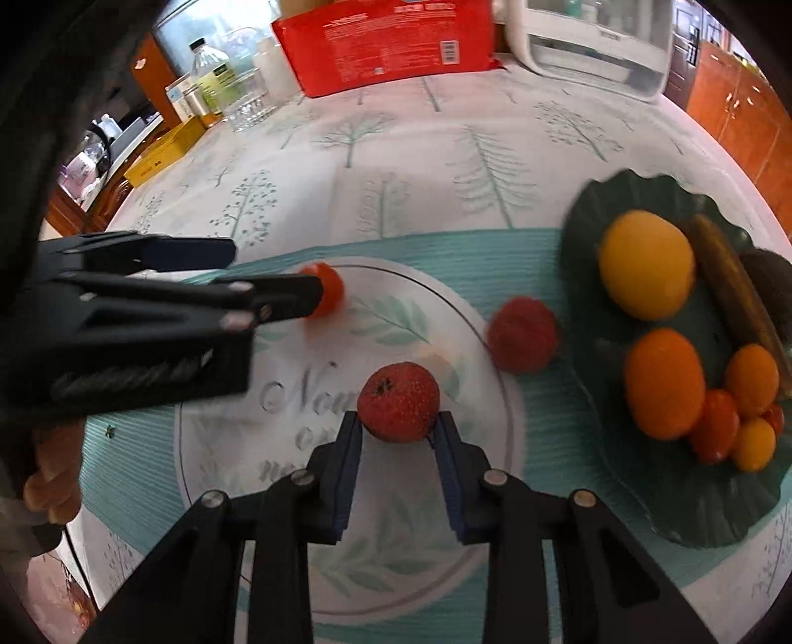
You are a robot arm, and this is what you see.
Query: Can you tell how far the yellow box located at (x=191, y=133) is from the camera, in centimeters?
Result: about 37.2 centimeters
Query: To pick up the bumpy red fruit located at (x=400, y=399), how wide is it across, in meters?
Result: about 0.032 meters
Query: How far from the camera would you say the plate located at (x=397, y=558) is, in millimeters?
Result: about 110 millimeters
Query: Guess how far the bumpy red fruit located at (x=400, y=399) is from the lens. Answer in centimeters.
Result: about 11.0 centimeters
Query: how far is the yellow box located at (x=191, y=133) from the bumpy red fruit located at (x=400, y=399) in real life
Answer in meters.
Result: about 0.631 meters
